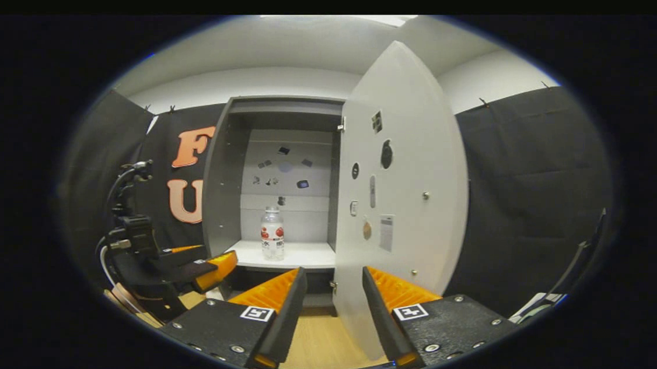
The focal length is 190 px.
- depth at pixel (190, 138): 37.8 centimetres
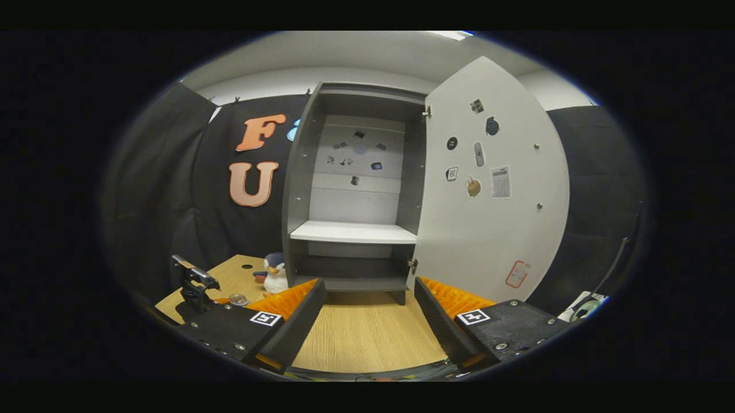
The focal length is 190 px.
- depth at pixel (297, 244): 25.8 centimetres
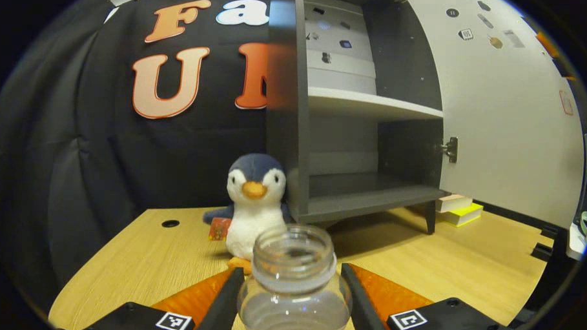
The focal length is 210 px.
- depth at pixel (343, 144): 58.0 centimetres
